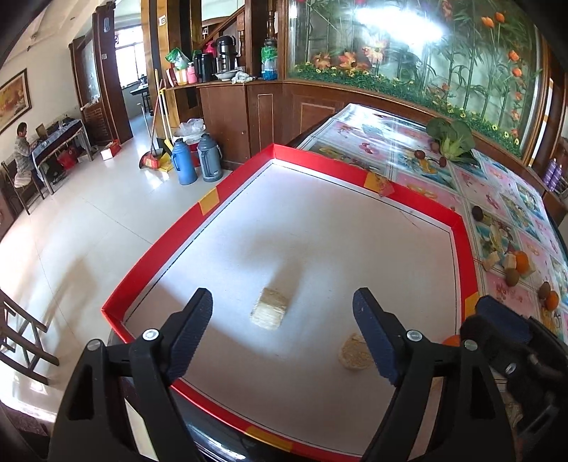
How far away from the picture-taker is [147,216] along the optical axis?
134.5 centimetres

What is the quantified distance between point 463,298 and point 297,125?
4.818 ft

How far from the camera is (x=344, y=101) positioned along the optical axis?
1.104 metres

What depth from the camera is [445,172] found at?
33.5cm

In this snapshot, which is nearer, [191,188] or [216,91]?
[216,91]

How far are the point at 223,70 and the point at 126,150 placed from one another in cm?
189.2

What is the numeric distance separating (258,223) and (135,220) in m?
1.519

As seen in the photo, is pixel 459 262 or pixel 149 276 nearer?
pixel 149 276

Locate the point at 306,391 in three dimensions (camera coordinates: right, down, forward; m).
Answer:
(0.016, 0.098, 0.110)

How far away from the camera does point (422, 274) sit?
0.174m

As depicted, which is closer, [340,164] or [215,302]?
[215,302]

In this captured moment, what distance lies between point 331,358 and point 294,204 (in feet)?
0.496

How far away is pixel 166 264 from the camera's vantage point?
0.163 m

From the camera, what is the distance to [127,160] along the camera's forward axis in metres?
2.010

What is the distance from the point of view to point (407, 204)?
231mm

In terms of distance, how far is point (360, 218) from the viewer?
0.219 m

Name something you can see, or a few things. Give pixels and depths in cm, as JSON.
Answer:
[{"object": "red-rimmed tray", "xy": [167, 259], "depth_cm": 16.3}, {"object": "pale square block", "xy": [269, 309], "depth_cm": 13.8}]

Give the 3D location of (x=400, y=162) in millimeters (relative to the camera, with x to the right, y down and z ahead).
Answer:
(215, -128, 336)
